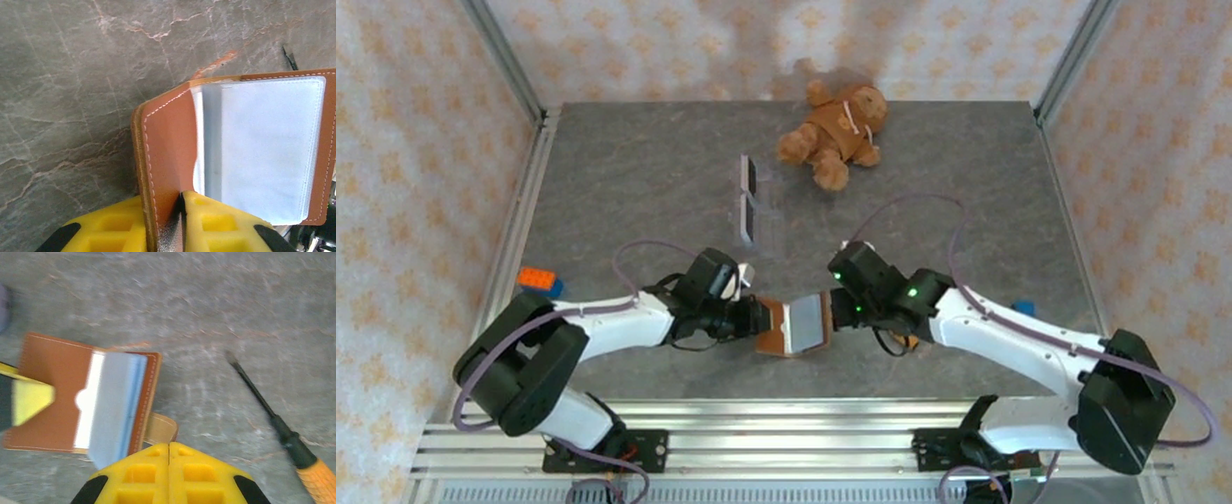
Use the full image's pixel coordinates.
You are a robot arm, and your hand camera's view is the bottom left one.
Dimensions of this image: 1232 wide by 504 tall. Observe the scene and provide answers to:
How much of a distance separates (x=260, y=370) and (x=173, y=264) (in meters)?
0.126

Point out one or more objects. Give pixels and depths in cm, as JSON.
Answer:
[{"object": "screwdriver", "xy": [286, 433], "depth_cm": 15.8}]

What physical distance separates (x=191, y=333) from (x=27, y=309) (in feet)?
0.595

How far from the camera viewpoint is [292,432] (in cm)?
15.7

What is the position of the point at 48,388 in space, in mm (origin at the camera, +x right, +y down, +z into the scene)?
(-105, 11, 177)

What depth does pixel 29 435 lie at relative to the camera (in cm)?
18.3

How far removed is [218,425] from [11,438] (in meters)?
0.182

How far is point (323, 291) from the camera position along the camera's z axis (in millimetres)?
168

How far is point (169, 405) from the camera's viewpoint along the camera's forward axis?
0.188 m

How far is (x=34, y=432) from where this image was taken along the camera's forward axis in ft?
0.605

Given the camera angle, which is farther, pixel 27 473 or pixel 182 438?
pixel 27 473

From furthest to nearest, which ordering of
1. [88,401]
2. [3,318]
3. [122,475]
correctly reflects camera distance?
[3,318] → [88,401] → [122,475]

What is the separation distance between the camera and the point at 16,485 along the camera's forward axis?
21.7cm

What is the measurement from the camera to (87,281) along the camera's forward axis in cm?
20.9

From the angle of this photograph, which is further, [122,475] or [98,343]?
[98,343]

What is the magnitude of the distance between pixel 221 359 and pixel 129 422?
0.310 ft

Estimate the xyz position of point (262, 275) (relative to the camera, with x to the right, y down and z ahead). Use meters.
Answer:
(0.080, -0.087, 0.177)

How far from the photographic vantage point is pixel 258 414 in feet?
0.570
